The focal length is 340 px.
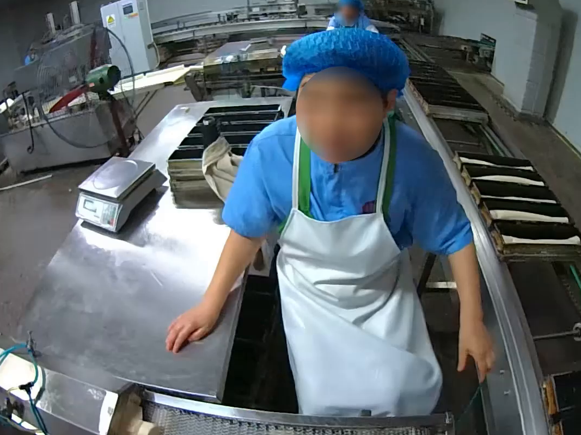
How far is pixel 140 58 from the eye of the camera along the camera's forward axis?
4.35 m

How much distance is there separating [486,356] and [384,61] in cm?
66.5

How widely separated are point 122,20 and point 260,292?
17.681 ft

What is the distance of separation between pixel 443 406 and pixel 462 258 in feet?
4.85

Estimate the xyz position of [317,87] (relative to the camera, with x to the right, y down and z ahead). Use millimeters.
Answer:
(42, -207, 505)

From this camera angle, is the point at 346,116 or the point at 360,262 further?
the point at 360,262

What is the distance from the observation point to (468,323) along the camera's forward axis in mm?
686

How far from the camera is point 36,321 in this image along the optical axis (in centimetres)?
83.9

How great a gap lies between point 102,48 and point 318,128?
498.2 cm

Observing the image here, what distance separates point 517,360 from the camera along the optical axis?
599 millimetres

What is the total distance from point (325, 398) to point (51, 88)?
4.44 m

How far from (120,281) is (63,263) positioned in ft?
1.20

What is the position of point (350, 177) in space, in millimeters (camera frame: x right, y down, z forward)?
(121, -84, 678)

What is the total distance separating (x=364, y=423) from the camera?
0.62 m

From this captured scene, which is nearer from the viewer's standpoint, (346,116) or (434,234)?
(346,116)

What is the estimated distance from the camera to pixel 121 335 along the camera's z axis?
80.3 cm

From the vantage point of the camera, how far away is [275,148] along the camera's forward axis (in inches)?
28.15

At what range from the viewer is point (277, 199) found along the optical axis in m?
0.74

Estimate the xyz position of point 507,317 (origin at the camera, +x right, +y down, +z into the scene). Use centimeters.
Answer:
(55.0, 24.8, 69.6)

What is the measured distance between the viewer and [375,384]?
0.80 m
